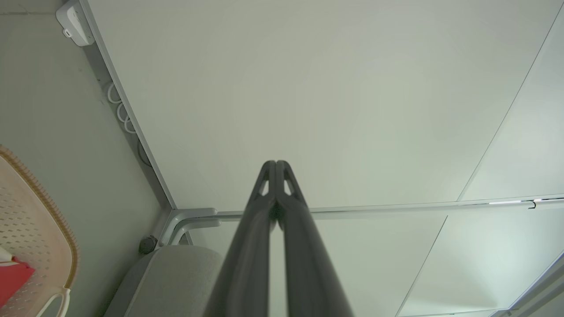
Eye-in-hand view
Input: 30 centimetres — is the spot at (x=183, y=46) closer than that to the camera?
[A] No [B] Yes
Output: [A] No
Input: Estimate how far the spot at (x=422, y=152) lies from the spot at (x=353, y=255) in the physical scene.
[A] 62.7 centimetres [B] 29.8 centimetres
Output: [A] 62.7 centimetres
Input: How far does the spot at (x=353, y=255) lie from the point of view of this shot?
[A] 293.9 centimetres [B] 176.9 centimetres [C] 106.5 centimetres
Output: [C] 106.5 centimetres
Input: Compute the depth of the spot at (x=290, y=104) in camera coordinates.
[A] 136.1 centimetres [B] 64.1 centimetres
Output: [B] 64.1 centimetres
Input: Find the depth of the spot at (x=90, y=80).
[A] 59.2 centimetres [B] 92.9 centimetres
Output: [A] 59.2 centimetres
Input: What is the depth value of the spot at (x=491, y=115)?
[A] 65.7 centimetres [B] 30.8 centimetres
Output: [A] 65.7 centimetres
